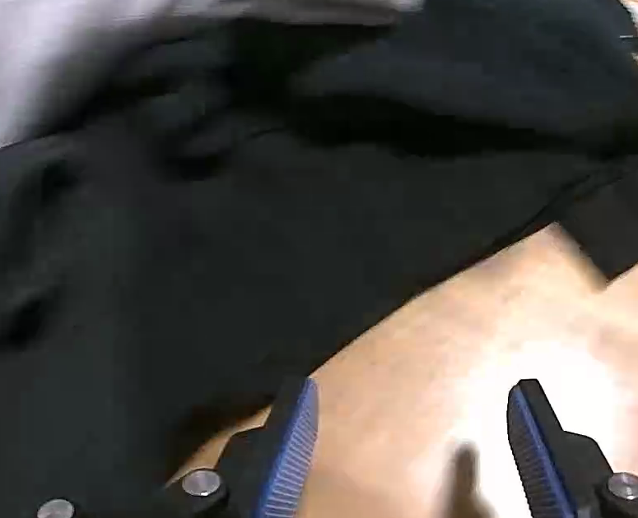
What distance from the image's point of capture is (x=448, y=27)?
0.215m

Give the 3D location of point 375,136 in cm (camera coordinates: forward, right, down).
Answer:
(20.9, 2.3, -5.2)

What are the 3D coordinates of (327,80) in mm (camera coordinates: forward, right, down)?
(205, 2, -75)

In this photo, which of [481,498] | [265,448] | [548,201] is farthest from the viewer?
[548,201]

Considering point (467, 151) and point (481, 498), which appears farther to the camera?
point (467, 151)

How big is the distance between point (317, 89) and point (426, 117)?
0.154 ft

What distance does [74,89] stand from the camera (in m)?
0.220

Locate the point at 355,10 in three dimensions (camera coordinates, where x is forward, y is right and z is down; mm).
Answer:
(219, 14, -117)

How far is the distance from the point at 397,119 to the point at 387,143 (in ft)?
0.038

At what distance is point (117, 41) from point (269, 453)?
0.209 metres

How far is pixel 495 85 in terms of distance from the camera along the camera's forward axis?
198 millimetres

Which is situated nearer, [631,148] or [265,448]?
[265,448]

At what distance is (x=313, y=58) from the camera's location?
212mm

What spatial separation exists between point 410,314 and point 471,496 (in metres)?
0.072

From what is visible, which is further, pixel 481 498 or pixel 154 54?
pixel 154 54

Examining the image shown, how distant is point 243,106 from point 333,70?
0.044 m

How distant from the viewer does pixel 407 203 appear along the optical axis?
19.3 cm

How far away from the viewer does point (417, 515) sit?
0.498 ft

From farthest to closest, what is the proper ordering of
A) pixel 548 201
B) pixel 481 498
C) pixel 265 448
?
1. pixel 548 201
2. pixel 481 498
3. pixel 265 448

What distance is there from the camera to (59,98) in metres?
0.218

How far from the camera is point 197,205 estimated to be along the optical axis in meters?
0.199

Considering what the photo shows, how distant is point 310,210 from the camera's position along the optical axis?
190 millimetres
